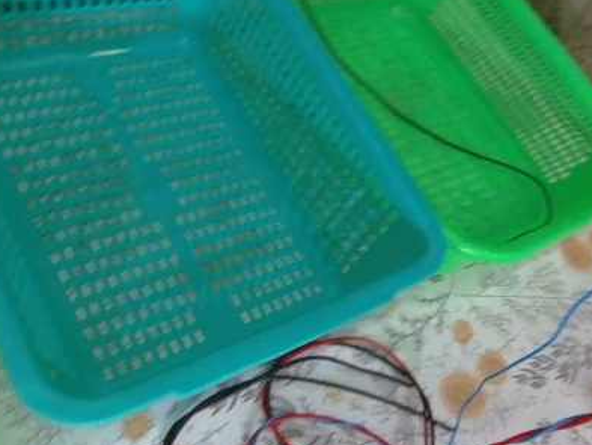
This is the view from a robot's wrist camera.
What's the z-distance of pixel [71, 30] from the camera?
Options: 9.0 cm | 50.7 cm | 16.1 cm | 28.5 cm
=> 50.7 cm
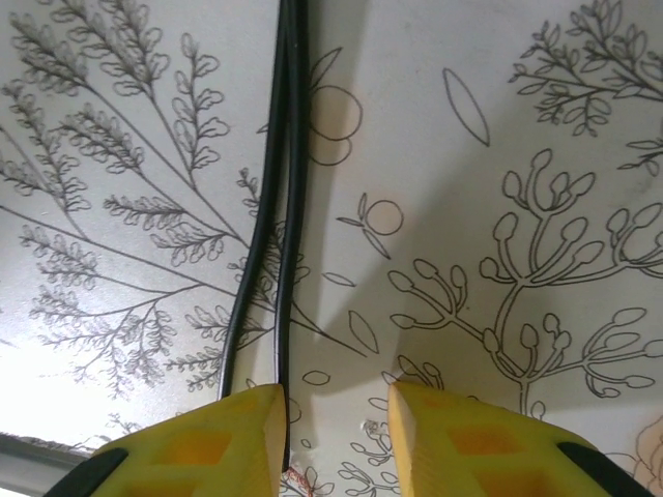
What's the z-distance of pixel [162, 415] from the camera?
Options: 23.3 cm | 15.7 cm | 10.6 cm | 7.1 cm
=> 10.6 cm
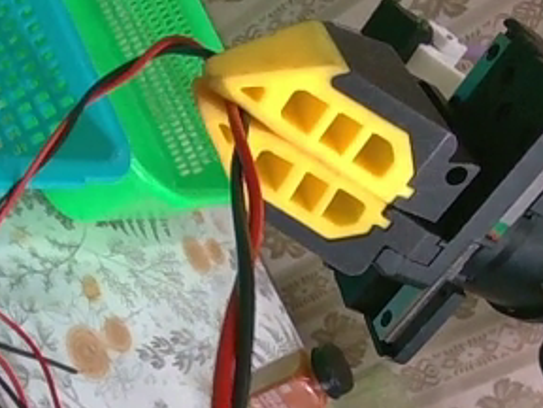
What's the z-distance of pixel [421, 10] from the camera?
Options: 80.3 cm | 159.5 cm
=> 80.3 cm
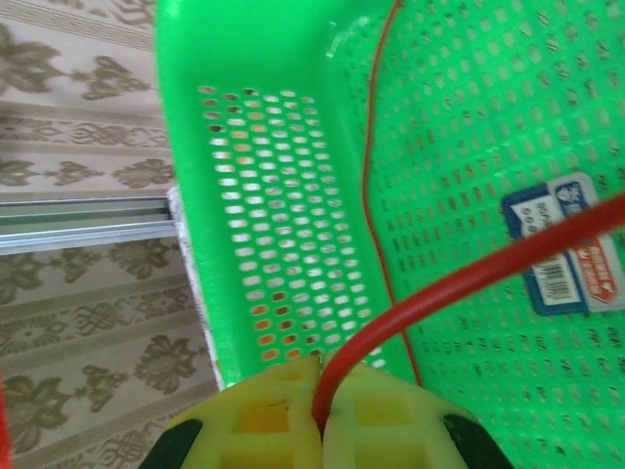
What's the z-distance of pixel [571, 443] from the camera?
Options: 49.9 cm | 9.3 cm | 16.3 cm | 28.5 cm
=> 16.3 cm
